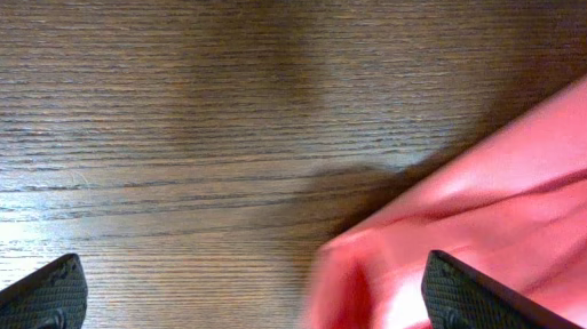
Measured from the fingertips, the pink fabric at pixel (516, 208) is 11cm away.
